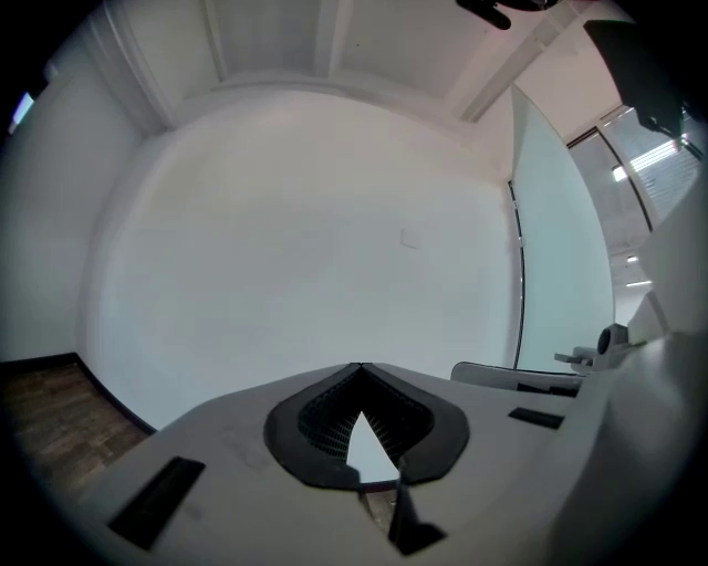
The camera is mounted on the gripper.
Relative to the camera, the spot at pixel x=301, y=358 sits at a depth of twenty-four inches.
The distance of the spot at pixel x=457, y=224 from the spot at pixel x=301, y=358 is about forty-two inches.
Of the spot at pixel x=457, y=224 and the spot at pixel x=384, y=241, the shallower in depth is the spot at pixel x=384, y=241.
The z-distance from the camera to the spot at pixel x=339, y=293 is twenty-seven inches.
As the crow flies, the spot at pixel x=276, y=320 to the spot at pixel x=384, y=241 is twenty-three inches.
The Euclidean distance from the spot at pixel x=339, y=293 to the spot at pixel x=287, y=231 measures fourteen inches.
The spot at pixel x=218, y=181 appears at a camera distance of twenty-four inches.
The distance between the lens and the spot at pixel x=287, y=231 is twenty-six inches.
